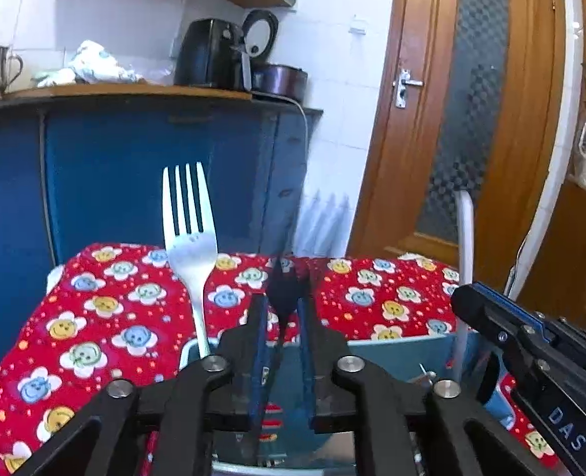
From where the picture was taken, the point at (168, 371) is about 8.7 inches away.
The point at (314, 8) sits 47.9 inches from the camera.
Seen from the camera, the point at (337, 111) lies at a depth of 54.0 inches.
The z-distance from the camera to the point at (288, 89) is 47.9 inches.
The point at (78, 124) has a depth from the camera of 16.3 inches.
Along the camera's viewing axis, the point at (138, 26) is 33.6 inches out.
The camera depth at the point at (477, 65) is 40.3 inches.
